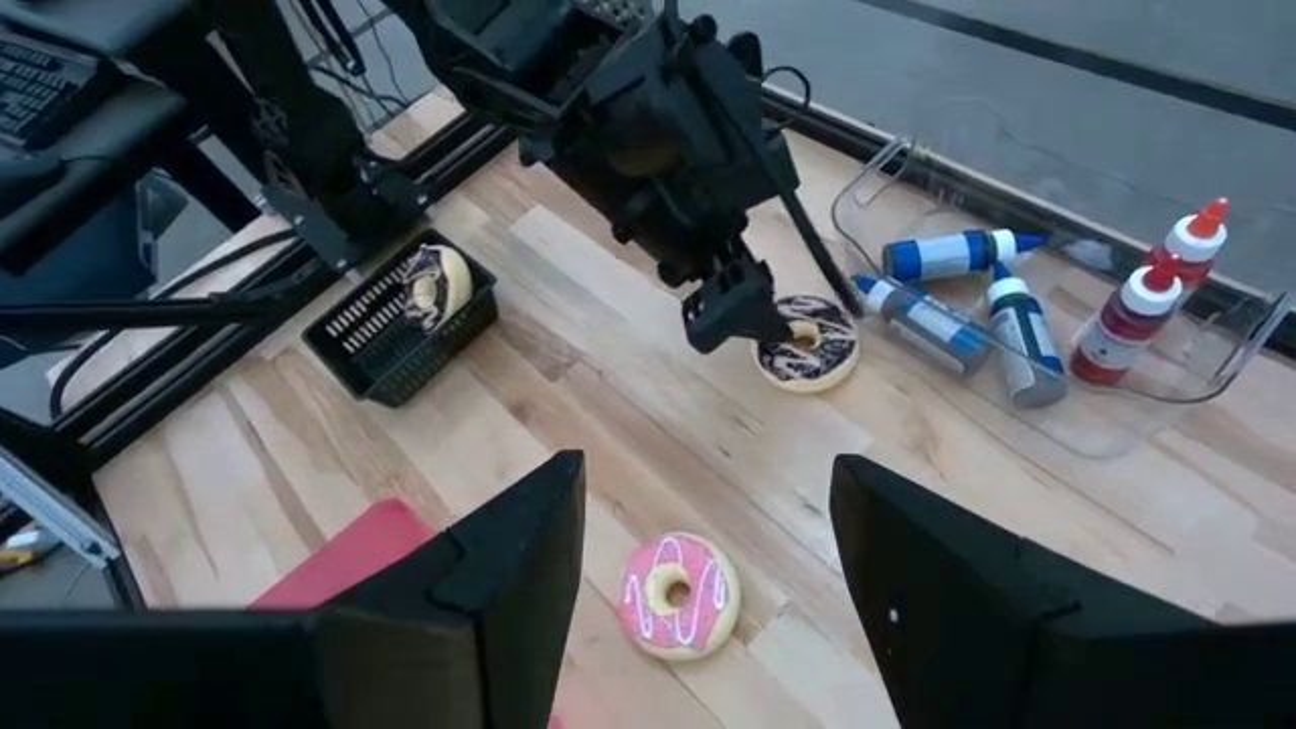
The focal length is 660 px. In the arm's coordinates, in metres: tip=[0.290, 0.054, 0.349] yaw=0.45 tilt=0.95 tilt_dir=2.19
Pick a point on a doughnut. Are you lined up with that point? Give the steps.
Doughnut: at (681, 628)
Where the gripper would land if lowered vertically: (802, 709)
Offset right in the image ≈ -0.070 m
Offset up in the image ≈ 0.044 m
Image right, in the arm's axes = (cos(yaw), sin(yaw)) = (cos(0.45), sin(0.45)) = (0.900, 0.435)
Image up, in the arm's axes = (-sin(yaw), cos(yaw)) = (-0.435, 0.900)
Move = offset right × image right + offset up × image up = -0.070 × (0.900, 0.435) + 0.044 × (-0.435, 0.900) = (-0.082, 0.009) m
Goal = tip + move = (0.290, 0.054) + (-0.082, 0.009) = (0.208, 0.063) m
Distance to move = √((-0.082)² + 0.009²) = 0.082 m
Lined up (within 0.02 m)? 0.082 ≥ 0.02, so no
